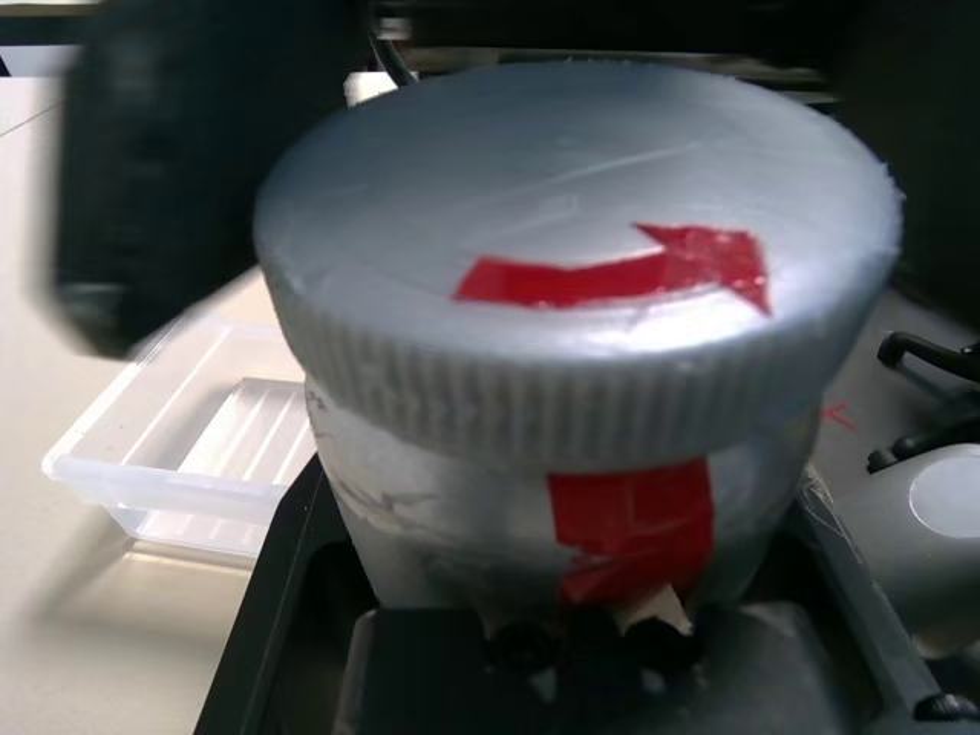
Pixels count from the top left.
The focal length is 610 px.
Quick check: the cap wider than 3 cm?
Answer:
yes
